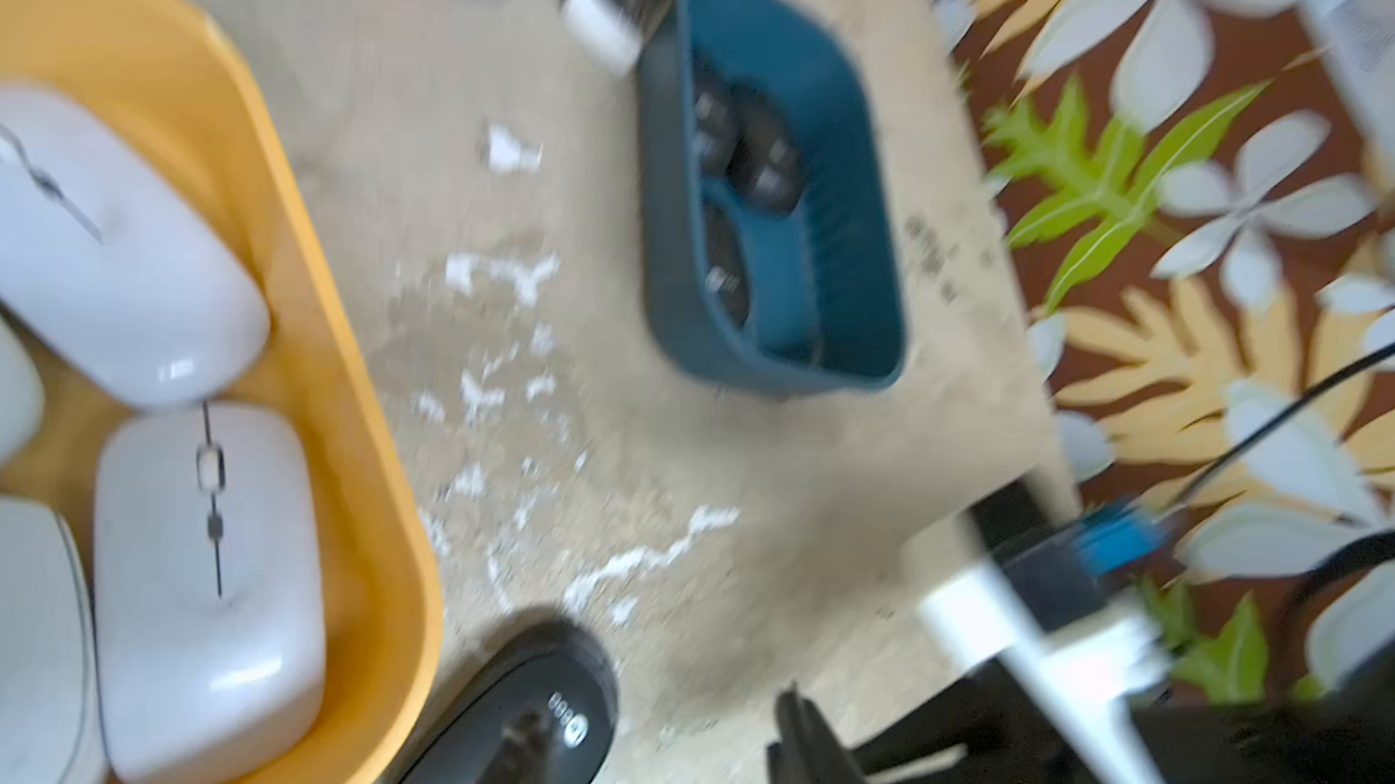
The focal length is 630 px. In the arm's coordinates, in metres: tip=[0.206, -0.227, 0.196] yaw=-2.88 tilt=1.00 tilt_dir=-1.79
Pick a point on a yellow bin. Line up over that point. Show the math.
Yellow bin: pixel (83, 15)
Going straight down, the gripper lands at: (389, 681)
Gap right in the picture ≈ -0.128 m
Gap up in the picture ≈ 0.179 m
Picture right, in the arm's axes = (cos(yaw), sin(yaw)) = (cos(-2.88), sin(-2.88)) = (-0.966, -0.259)
Picture up, in the arm's axes = (-sin(yaw), cos(yaw)) = (0.259, -0.966)
Move = gap right × picture right + gap up × picture up = -0.128 × (-0.966, -0.259) + 0.179 × (0.259, -0.966) = (0.170, -0.140) m
Goal = tip + move = (0.206, -0.227) + (0.170, -0.140) = (0.376, -0.367) m
Length of the move = √(0.170² + (-0.140)²) = 0.220 m
Already lined up (within 0.02 m)? 0.220 ≥ 0.02, so no
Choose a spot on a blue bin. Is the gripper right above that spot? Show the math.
Blue bin: pixel (822, 337)
Going straight down, the gripper lands at: (389, 681)
Gap right in the picture ≈ 0.242 m
Gap up in the picture ≈ 0.193 m
Picture right, in the arm's axes = (cos(yaw), sin(yaw)) = (cos(-2.88), sin(-2.88)) = (-0.966, -0.259)
Picture up, in the arm's axes = (-sin(yaw), cos(yaw)) = (0.259, -0.966)
Move = gap right × picture right + gap up × picture up = 0.242 × (-0.966, -0.259) + 0.193 × (0.259, -0.966) = (-0.184, -0.249) m
Goal = tip + move = (0.206, -0.227) + (-0.184, -0.249) = (0.022, -0.476) m
Length of the move = √((-0.184)² + (-0.249)²) = 0.310 m
Lined up (within 0.02 m)? 0.310 ≥ 0.02, so no
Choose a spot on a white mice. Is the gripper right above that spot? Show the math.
White mice: pixel (21, 181)
Going straight down, the gripper lands at: (389, 681)
Gap right in the picture ≈ -0.133 m
Gap up in the picture ≈ 0.134 m
Picture right, in the arm's axes = (cos(yaw), sin(yaw)) = (cos(-2.88), sin(-2.88)) = (-0.966, -0.259)
Picture up, in the arm's axes = (-sin(yaw), cos(yaw)) = (0.259, -0.966)
Move = gap right × picture right + gap up × picture up = -0.133 × (-0.966, -0.259) + 0.134 × (0.259, -0.966) = (0.163, -0.095) m
Goal = tip + move = (0.206, -0.227) + (0.163, -0.095) = (0.369, -0.322) m
Length of the move = √(0.163² + (-0.095)²) = 0.189 m
Lined up (within 0.02 m)? 0.189 ≥ 0.02, so no
